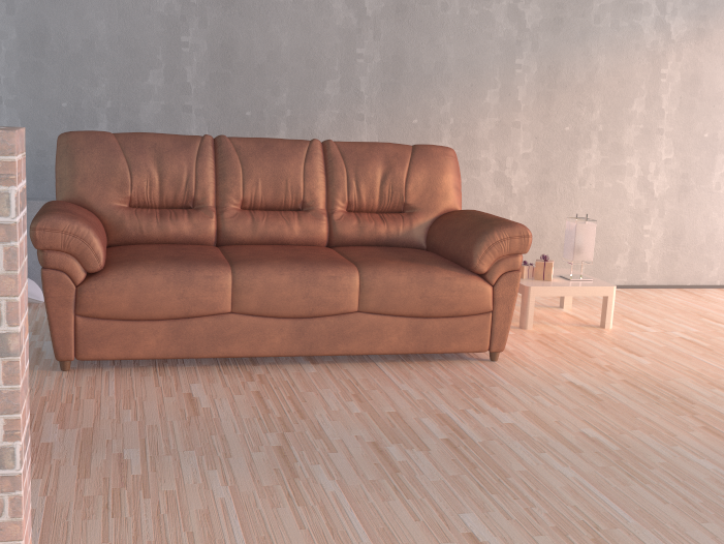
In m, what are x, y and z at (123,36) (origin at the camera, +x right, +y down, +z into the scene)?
(-1.36, -1.34, 5.23)

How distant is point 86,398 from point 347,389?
103 centimetres

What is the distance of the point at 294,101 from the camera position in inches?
218

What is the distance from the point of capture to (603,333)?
196 inches

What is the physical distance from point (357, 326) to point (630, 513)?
1.65m

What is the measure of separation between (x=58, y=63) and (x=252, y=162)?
1.47 m

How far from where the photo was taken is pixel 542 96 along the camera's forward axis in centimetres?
596

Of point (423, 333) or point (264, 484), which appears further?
point (423, 333)

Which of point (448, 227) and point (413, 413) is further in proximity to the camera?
point (448, 227)

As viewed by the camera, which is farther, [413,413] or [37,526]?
[413,413]

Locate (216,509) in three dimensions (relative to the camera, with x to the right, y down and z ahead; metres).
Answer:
(-0.41, 0.67, 2.58)

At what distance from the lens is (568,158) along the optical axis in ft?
20.0

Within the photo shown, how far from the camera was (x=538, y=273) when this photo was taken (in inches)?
202

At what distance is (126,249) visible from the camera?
4160 mm

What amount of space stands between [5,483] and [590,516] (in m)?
1.63

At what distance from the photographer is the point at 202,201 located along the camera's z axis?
4.47 m

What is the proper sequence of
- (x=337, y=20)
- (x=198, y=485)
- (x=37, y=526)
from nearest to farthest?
(x=37, y=526)
(x=198, y=485)
(x=337, y=20)

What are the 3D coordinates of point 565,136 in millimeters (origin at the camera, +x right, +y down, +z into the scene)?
(1339, -894, 6047)

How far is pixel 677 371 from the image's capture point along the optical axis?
4.28 metres

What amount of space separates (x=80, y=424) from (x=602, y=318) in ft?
9.96

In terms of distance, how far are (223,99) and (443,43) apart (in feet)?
4.65

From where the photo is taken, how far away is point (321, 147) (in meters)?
4.73

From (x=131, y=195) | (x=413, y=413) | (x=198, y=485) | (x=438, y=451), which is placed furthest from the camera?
(x=131, y=195)
